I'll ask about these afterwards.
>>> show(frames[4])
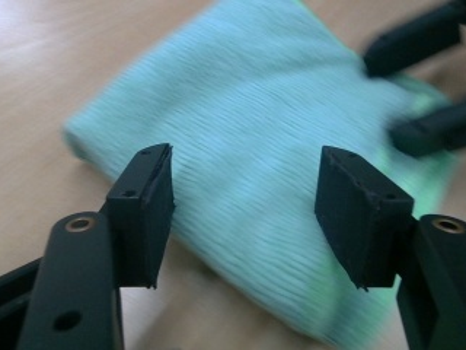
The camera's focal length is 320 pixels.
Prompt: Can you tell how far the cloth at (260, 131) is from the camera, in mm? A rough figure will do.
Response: 118 millimetres

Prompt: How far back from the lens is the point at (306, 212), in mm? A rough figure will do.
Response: 104 millimetres

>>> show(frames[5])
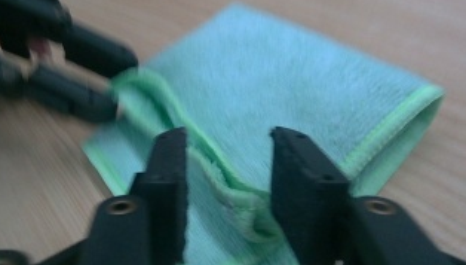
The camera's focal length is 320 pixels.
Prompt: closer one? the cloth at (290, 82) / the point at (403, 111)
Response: The point at (403, 111)

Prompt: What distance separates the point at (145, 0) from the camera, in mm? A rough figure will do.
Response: 299 millimetres

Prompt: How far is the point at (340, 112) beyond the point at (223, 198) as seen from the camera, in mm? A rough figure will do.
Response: 22 millimetres

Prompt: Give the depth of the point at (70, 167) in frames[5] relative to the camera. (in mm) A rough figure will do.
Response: 176 millimetres

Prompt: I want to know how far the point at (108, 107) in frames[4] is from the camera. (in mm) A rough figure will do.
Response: 108 millimetres

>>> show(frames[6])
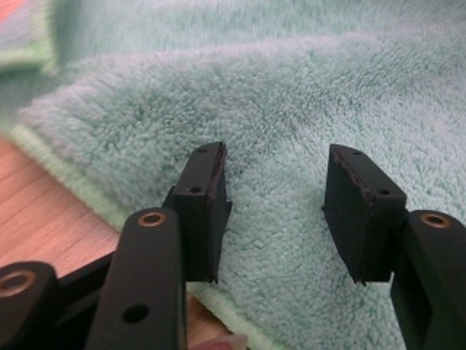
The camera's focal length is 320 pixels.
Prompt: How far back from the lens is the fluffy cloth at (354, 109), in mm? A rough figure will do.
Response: 121 millimetres

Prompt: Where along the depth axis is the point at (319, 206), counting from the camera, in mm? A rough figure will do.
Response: 100 millimetres

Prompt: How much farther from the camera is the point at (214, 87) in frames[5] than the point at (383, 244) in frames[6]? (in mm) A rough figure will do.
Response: 91 millimetres

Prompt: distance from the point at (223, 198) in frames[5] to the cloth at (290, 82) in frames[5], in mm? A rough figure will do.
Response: 73 millimetres

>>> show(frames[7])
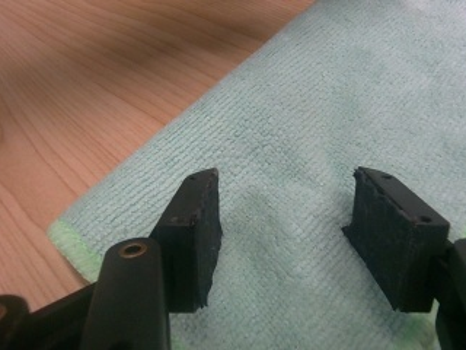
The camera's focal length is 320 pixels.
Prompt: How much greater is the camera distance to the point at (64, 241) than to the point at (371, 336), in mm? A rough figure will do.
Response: 50 millimetres

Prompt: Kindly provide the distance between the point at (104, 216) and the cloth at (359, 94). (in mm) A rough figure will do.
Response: 113 millimetres

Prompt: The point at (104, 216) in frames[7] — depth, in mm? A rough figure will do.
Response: 114 millimetres

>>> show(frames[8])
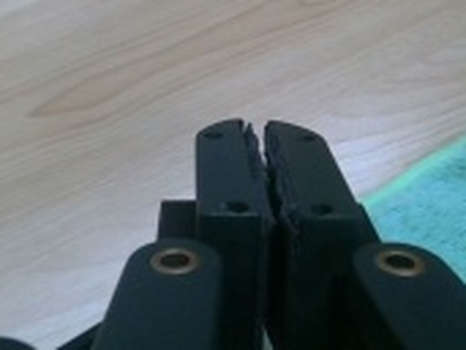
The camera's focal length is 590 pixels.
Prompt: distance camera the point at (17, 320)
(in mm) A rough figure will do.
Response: 183 millimetres

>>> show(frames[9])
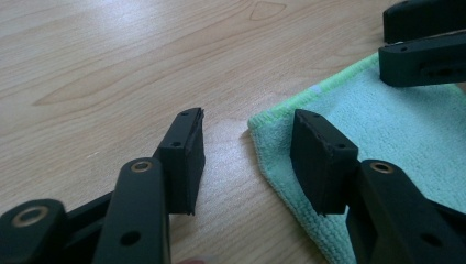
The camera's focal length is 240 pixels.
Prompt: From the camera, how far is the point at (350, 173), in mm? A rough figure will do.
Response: 73 millimetres

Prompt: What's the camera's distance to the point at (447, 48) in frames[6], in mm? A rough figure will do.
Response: 147 millimetres

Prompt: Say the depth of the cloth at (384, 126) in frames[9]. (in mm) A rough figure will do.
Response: 113 millimetres

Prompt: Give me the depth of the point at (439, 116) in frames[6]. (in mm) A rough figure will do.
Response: 126 millimetres

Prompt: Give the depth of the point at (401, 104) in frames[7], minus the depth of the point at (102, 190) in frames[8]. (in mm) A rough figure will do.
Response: -82 millimetres

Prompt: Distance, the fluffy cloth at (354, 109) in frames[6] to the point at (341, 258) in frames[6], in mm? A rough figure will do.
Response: 60 millimetres

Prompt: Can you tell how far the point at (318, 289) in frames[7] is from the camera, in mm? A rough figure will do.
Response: 85 millimetres

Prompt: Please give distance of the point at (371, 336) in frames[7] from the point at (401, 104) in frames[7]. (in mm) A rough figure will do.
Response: 92 millimetres

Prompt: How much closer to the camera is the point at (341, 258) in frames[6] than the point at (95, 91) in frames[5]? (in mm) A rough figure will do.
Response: 49 millimetres

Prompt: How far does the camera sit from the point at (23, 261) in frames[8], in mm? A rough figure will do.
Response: 192 millimetres

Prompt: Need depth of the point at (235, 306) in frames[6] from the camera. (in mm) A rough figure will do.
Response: 86 millimetres

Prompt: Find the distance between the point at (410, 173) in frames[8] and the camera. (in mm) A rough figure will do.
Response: 230 millimetres

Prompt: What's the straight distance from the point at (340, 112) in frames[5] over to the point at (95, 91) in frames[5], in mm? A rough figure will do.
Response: 105 millimetres

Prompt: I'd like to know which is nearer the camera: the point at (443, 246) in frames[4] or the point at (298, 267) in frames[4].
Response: The point at (443, 246) in frames[4]

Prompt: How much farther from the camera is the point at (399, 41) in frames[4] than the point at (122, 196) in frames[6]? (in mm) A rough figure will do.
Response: 46 millimetres

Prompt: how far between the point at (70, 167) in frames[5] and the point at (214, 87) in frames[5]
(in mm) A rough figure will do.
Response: 95 millimetres

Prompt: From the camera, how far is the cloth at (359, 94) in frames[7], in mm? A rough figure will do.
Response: 134 millimetres

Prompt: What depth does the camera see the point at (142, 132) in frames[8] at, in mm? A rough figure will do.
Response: 220 millimetres

